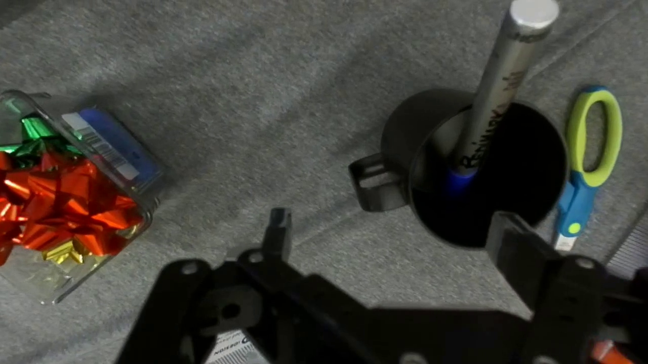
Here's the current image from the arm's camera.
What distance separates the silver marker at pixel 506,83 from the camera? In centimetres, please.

14.5

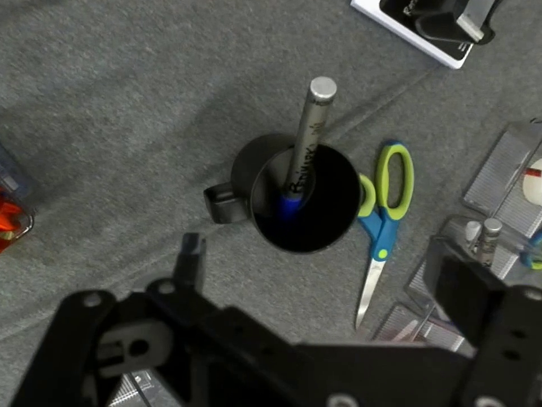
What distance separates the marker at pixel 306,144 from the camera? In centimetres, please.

26.4

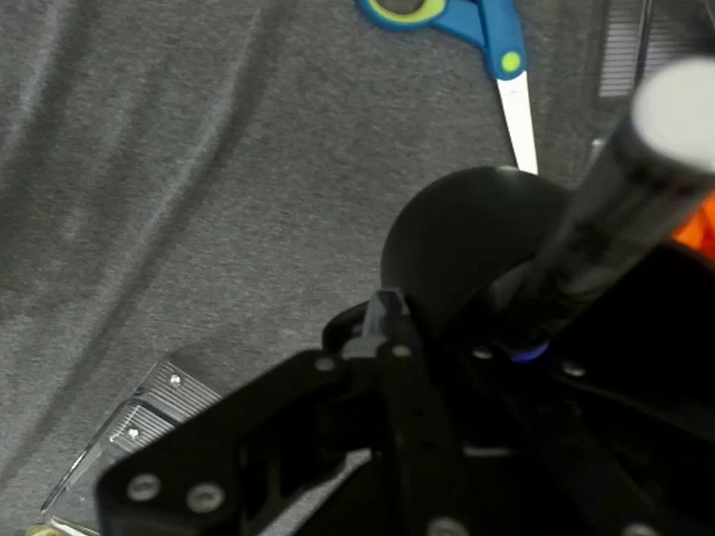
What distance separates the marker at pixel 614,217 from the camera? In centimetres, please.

8.5

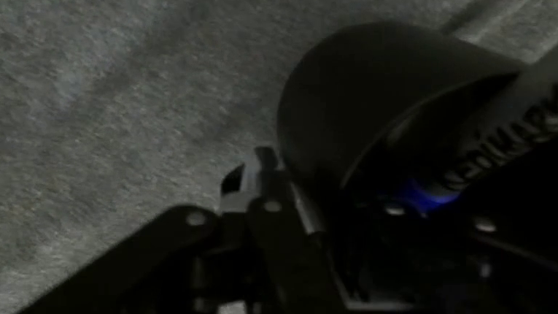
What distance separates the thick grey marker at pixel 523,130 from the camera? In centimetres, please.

12.8

